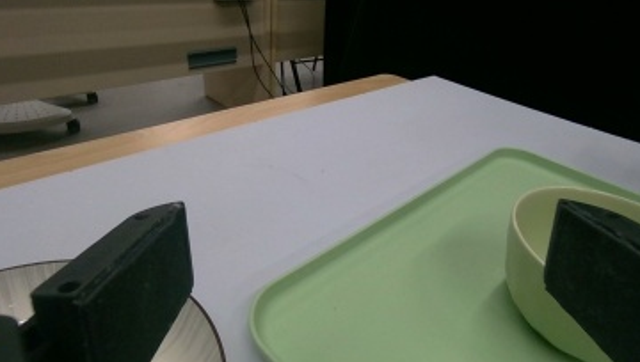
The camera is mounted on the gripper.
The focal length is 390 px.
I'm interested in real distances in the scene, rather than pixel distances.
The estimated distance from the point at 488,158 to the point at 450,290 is 21.1 cm.
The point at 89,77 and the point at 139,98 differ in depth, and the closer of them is the point at 89,77.
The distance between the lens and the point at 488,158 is 41.3 cm.
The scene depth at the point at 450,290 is 25.1 cm.
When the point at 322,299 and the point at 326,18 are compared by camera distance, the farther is the point at 326,18.
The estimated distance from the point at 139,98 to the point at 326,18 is 106.0 cm.
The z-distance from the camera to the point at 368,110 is 52.9 cm.
